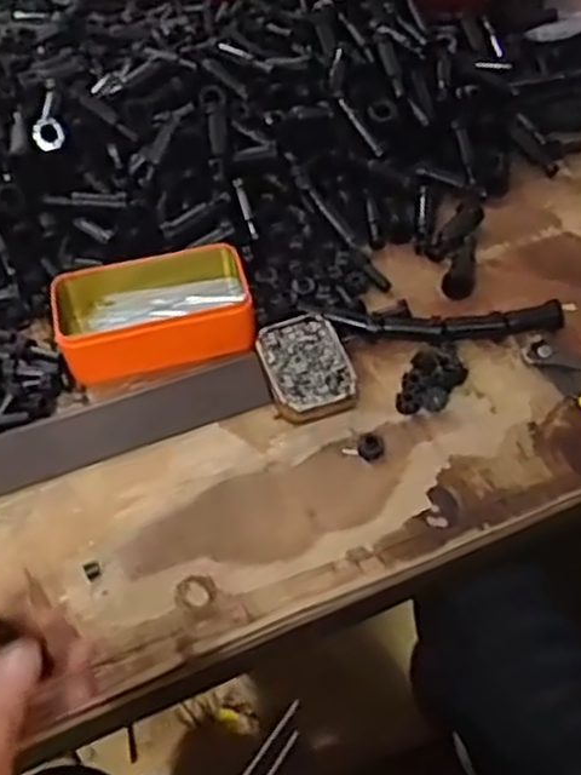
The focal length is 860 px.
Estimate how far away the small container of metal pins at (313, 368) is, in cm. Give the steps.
Edges: (290, 318), (325, 415)
Real span ≈ 7.9 cm
Span in the image = √((325 - 290)² + (415 - 318)²) = 103 px
Distance from the camera = focal length × real span / span in the image = 860 × 7.9 / 103 = 66.0 cm
